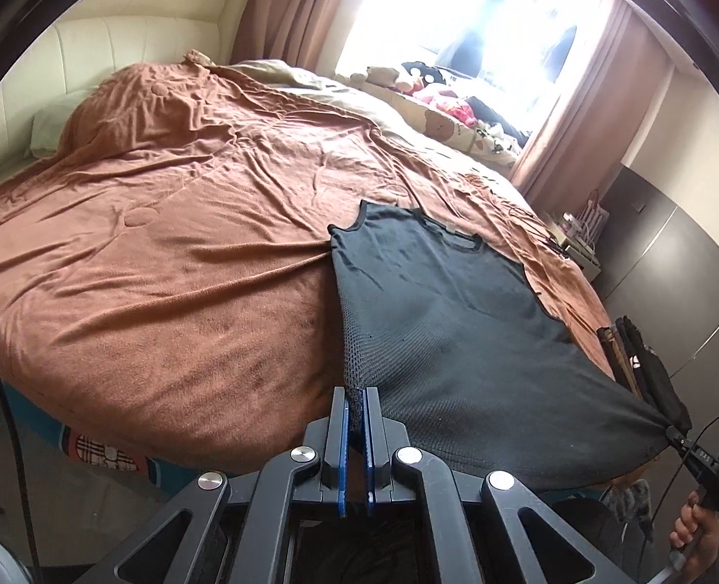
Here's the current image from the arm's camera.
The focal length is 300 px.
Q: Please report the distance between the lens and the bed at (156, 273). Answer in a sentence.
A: The bed at (156, 273) is at a depth of 0.284 metres.
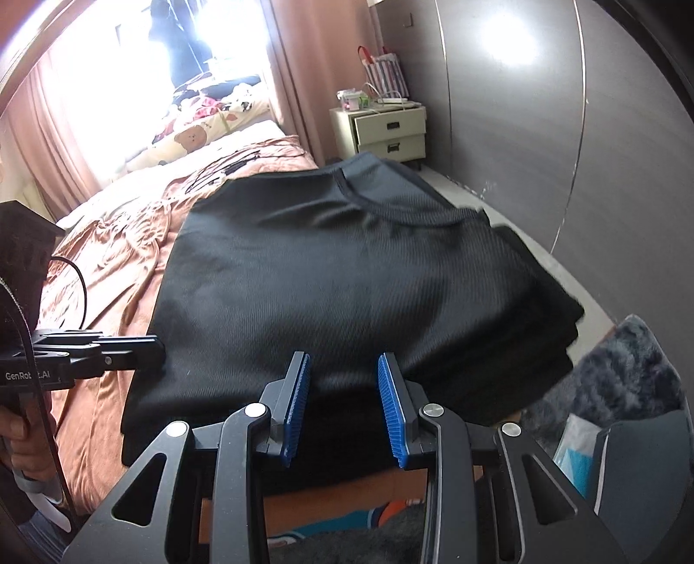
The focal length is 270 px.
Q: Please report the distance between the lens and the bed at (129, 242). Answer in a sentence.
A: The bed at (129, 242) is at a depth of 0.491 metres.
